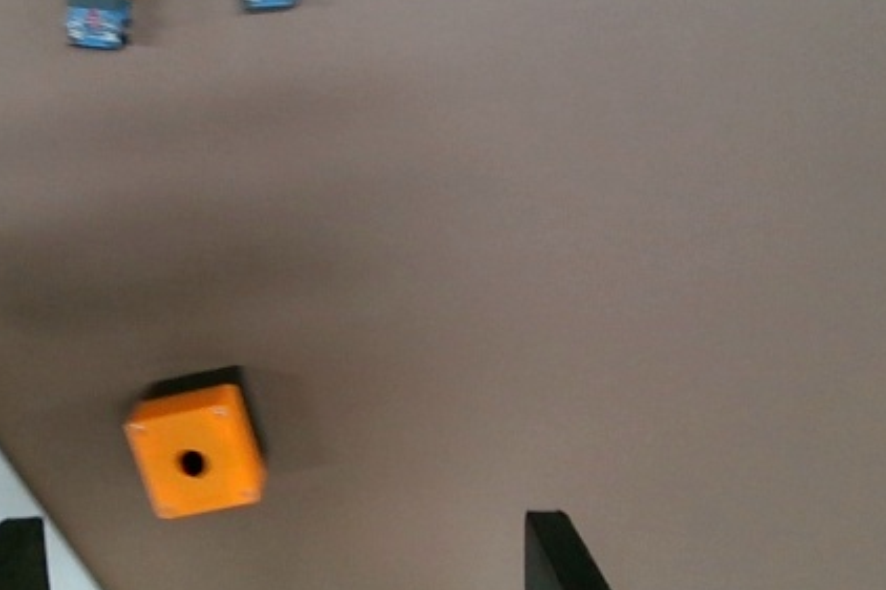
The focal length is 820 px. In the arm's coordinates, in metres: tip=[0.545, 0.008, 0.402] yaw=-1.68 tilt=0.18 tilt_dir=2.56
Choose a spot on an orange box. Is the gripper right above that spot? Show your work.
Orange box: pixel (190, 433)
Going straight down, the gripper lands at: (366, 158)
Offset right in the image ≈ -0.119 m
Offset up in the image ≈ -0.179 m
Image right, in the arm's axes = (cos(yaw), sin(yaw)) = (cos(-1.68), sin(-1.68)) = (-0.109, -0.994)
Image up, in the arm's axes = (-sin(yaw), cos(yaw)) = (0.994, -0.109)
Move = offset right × image right + offset up × image up = -0.119 × (-0.109, -0.994) + (-0.179) × (0.994, -0.109) = (-0.165, 0.138) m
Target = tip + move = (0.545, 0.008) + (-0.165, 0.138) = (0.380, 0.146) m
Distance to move = √((-0.165)² + 0.138²) = 0.215 m
Lined up (within 0.02 m)? 0.215 ≥ 0.02, so no
